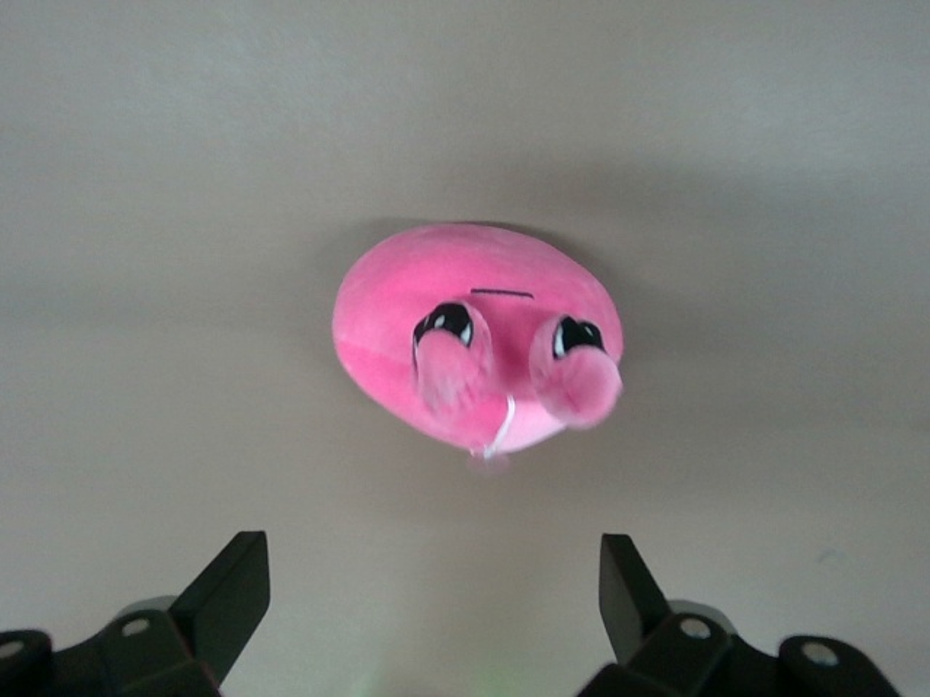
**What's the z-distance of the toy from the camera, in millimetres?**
Approximately 275 mm

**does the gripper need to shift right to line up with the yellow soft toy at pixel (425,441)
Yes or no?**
I can't find the yellow soft toy in this picture.

